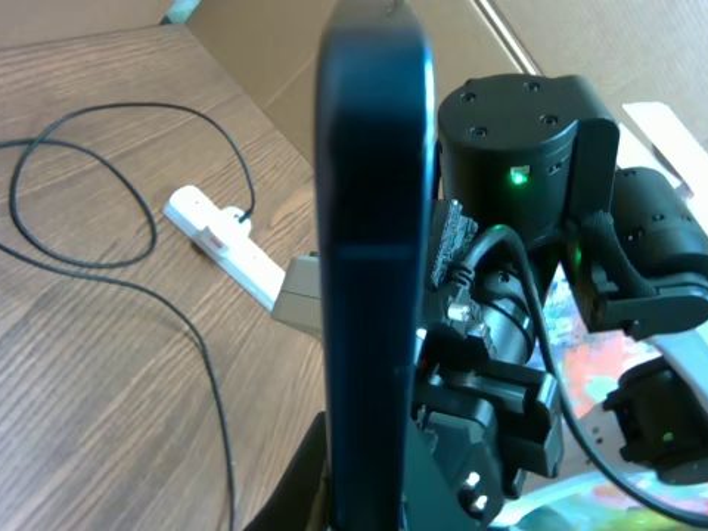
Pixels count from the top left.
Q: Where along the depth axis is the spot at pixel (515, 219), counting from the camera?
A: 20.1 cm
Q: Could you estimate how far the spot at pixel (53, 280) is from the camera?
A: 49.1 cm
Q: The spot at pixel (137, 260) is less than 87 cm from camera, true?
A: Yes
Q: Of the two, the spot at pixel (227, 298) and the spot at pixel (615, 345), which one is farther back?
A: The spot at pixel (615, 345)
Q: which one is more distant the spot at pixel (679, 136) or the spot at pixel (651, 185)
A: The spot at pixel (679, 136)
